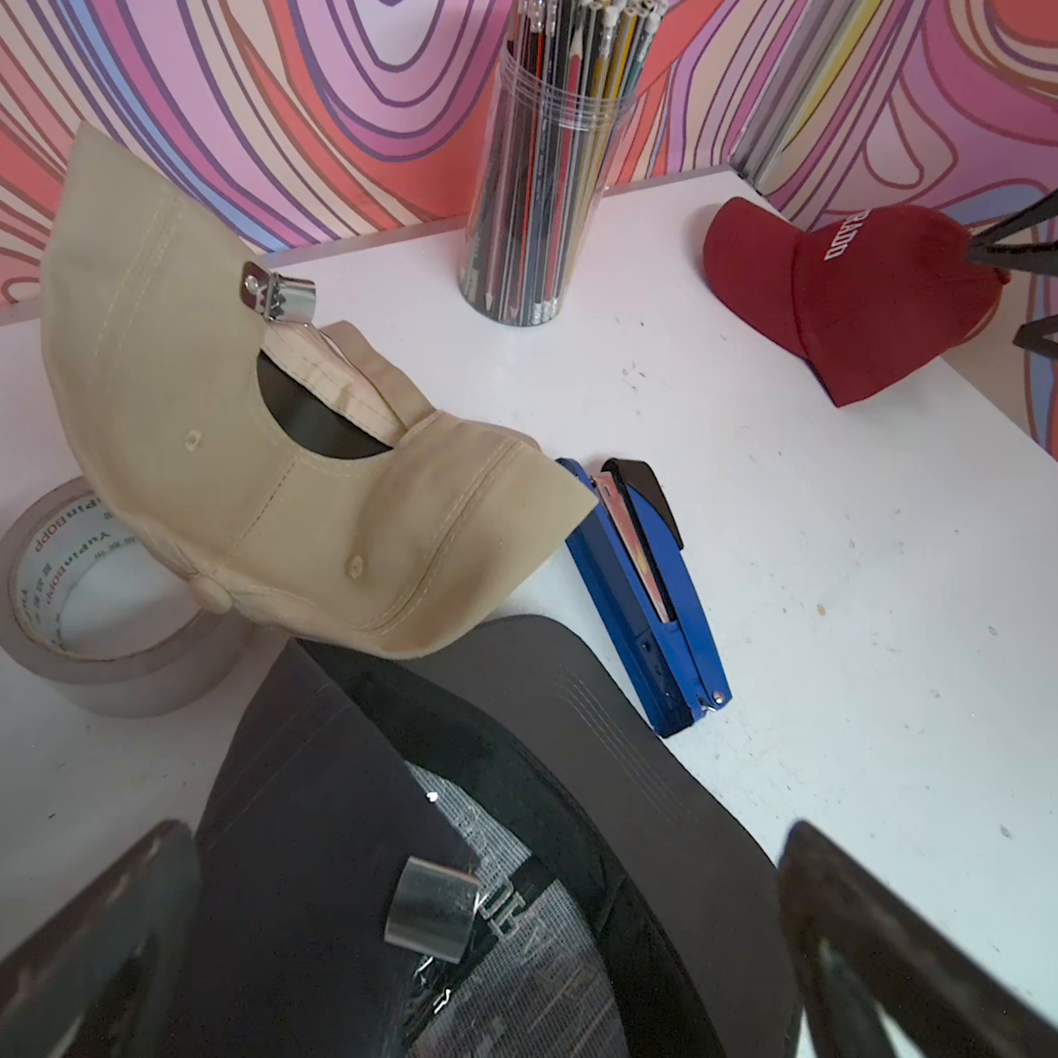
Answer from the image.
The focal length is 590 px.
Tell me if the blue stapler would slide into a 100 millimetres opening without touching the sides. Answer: yep
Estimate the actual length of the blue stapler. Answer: approximately 140 millimetres
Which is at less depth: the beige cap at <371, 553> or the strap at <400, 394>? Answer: the beige cap
